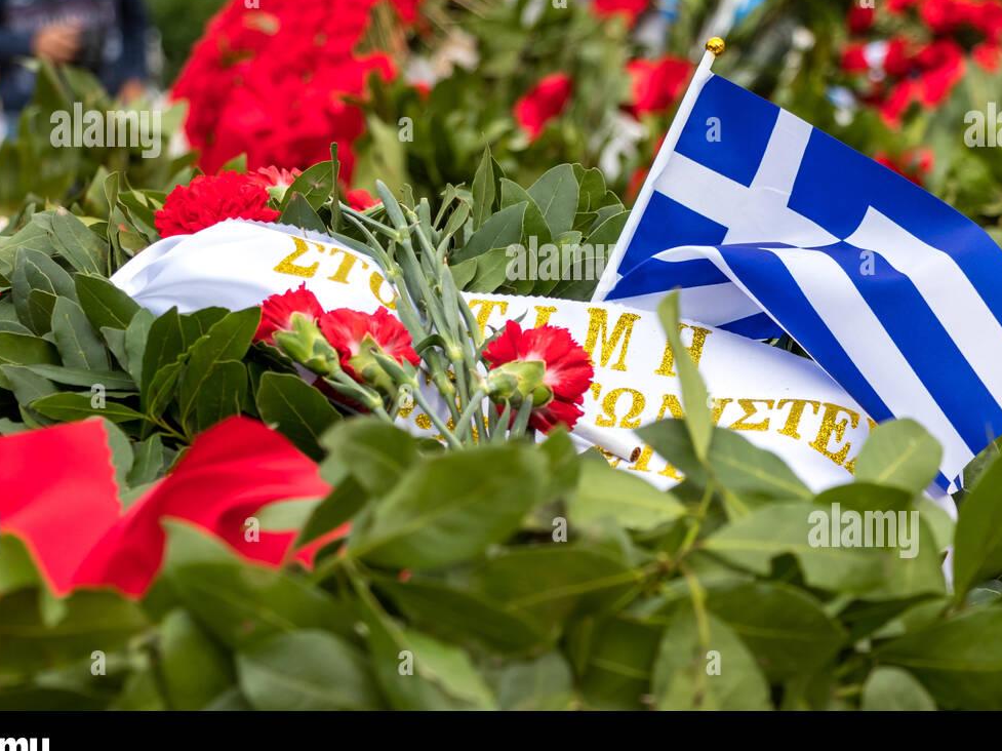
Edge to edge, the white ribbon at pixel x=602, y=327 spans 9.2 cm.
End to end, the red carnation at pixel x=213, y=203 spans about 6.4 cm.
The z-distance from the camera to the red carnation at pixel x=213, y=203 is 105.0 cm.
In this image, the depth of the white flagpole at pixel x=657, y=164 is roughly 104.5 cm.
